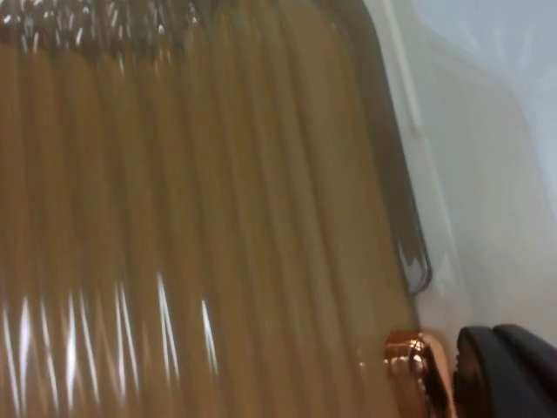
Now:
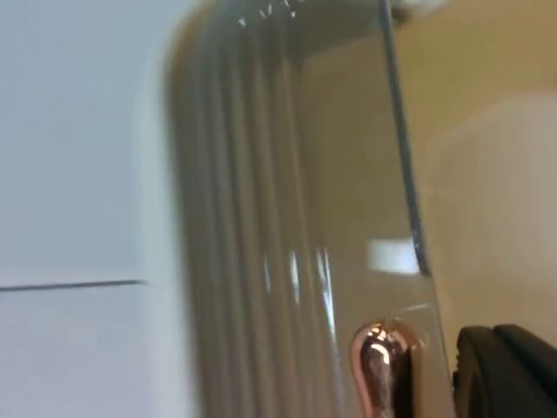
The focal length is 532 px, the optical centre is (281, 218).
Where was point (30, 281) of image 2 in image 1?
out of view
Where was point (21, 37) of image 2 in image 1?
out of view
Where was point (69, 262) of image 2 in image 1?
out of view
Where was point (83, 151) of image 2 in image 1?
out of view
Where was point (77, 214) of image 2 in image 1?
out of view
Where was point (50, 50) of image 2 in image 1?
out of view
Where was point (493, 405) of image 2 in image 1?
on the gripper
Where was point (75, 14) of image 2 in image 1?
out of view
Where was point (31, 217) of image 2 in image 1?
out of view
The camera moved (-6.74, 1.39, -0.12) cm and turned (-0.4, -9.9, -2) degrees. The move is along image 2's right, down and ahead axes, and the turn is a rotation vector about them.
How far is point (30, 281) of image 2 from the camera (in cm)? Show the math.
Same point in image 1: out of view, so can't triangulate
Estimated depth ≈ 37.1 cm
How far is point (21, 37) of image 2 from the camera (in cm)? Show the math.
Same point in image 1: out of view, so can't triangulate
Estimated depth ≈ 36.1 cm
